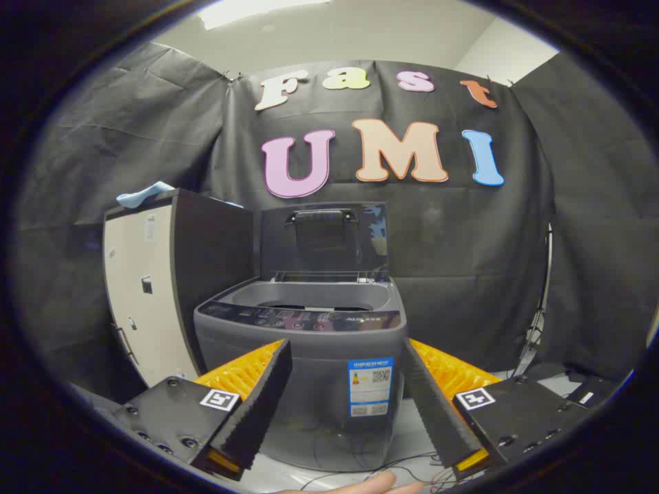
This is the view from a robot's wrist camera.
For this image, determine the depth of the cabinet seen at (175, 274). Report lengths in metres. 0.327
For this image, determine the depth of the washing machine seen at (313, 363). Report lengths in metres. 0.245
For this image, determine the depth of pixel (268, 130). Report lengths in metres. 0.897
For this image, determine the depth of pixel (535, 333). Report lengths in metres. 0.618
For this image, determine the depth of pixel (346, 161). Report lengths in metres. 0.818
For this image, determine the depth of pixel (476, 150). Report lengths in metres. 0.737
